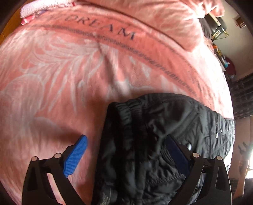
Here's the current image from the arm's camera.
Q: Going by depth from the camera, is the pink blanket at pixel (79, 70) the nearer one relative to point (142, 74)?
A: Yes
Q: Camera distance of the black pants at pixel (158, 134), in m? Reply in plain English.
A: As far as I can tell, the black pants at pixel (158, 134) are 0.12m from the camera.
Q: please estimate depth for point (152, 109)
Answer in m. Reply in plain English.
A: The estimated depth of point (152, 109) from the camera is 0.13m.
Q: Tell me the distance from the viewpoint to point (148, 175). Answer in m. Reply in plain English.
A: The range from the camera to point (148, 175) is 0.10m.
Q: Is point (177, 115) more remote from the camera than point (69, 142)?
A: Yes
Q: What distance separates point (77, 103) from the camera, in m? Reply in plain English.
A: As far as I can tell, point (77, 103) is 0.12m from the camera.
